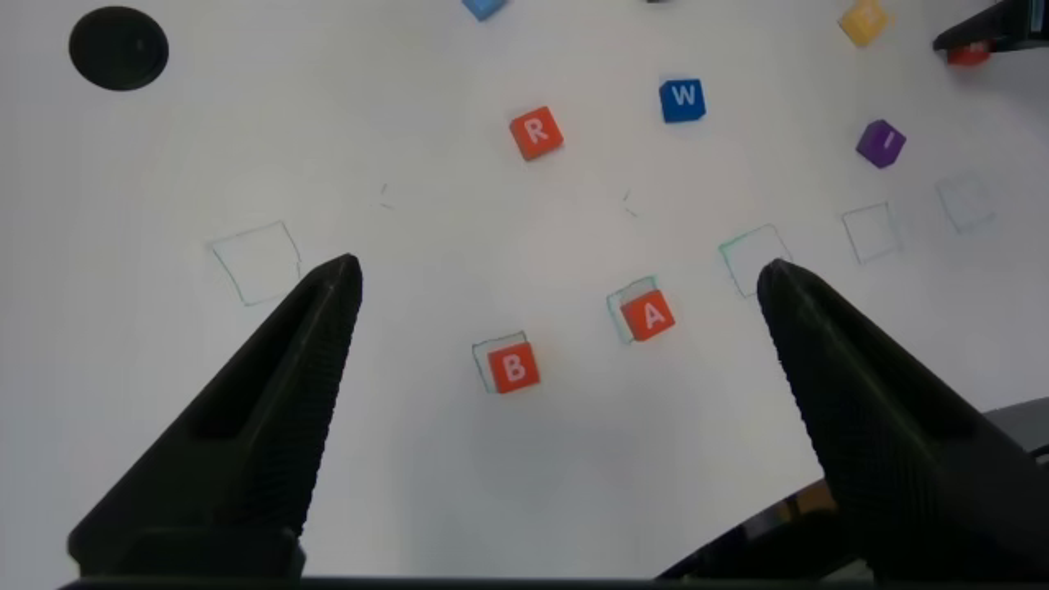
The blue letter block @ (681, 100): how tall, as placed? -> It's 0.7 inches tall.
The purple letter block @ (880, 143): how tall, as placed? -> It stands 0.6 inches high.
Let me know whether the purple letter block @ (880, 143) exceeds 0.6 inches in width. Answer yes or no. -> yes
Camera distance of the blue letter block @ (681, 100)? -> 16.4 inches.
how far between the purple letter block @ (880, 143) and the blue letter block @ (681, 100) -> It's about 7.5 inches.
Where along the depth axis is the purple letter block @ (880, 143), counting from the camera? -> Its depth is about 17.9 inches.
